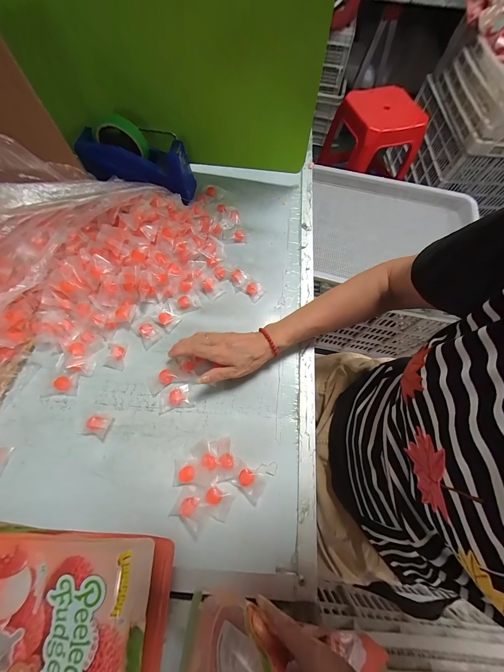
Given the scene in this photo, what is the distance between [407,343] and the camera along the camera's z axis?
97.4 centimetres

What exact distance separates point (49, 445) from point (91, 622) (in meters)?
0.208

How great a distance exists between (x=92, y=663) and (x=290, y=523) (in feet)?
0.790

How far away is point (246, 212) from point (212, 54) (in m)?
0.228

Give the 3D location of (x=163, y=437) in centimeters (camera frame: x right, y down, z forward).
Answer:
(-13.0, 14.9, 34.8)

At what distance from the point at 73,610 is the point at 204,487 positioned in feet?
0.549

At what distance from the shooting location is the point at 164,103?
18.11 inches

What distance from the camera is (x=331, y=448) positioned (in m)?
0.413

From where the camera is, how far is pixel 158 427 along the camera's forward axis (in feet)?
1.155

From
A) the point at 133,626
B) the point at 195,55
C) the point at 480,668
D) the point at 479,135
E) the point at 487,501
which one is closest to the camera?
the point at 487,501

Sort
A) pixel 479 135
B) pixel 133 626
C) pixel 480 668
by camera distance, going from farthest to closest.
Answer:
1. pixel 479 135
2. pixel 480 668
3. pixel 133 626

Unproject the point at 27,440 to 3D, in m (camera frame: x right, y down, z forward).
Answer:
(-0.322, 0.150, 0.339)

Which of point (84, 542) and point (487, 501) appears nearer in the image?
point (487, 501)

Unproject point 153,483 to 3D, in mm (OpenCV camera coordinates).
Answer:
(-135, 203, 325)

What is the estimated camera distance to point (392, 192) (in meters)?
0.946

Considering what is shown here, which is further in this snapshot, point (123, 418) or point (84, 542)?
point (123, 418)

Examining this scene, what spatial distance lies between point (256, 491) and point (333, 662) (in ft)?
0.491

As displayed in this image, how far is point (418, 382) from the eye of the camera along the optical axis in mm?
246

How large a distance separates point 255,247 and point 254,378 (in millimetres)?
276

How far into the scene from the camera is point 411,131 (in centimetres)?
121.6

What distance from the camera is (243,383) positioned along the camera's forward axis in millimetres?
379

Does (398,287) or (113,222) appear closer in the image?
(398,287)

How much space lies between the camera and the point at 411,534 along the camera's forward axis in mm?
261
